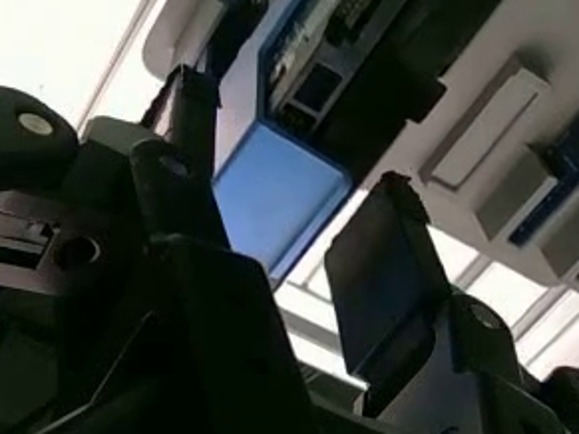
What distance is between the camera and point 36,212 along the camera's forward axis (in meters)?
0.102

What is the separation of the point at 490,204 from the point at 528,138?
0.096 feet

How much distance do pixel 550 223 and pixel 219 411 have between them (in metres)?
0.280

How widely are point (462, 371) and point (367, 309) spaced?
3.3 cm

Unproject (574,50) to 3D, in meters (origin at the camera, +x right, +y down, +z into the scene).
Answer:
(0.103, -0.061, 0.294)

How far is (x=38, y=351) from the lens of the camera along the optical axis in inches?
54.73

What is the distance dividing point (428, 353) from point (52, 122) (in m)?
0.068

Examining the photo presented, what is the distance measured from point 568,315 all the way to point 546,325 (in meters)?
0.011

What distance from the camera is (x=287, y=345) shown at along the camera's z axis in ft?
0.291

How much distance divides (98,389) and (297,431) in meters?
0.030

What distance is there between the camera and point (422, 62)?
0.138 meters

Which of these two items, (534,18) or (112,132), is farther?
(534,18)

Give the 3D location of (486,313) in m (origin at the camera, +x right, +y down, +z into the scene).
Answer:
(0.032, 0.016, 0.130)

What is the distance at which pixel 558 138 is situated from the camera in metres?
0.311

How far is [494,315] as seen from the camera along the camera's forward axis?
5.16 inches

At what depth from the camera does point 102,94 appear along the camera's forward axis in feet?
0.994

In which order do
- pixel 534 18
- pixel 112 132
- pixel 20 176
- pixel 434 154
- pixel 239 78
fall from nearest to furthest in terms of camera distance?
pixel 20 176 < pixel 112 132 < pixel 239 78 < pixel 534 18 < pixel 434 154

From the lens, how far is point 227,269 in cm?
9.4

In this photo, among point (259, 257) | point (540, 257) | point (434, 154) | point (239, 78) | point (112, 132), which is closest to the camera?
point (112, 132)

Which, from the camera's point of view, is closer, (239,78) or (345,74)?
(345,74)

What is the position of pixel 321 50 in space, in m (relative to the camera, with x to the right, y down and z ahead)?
(0.005, -0.029, 0.137)

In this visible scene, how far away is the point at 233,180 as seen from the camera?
0.143m
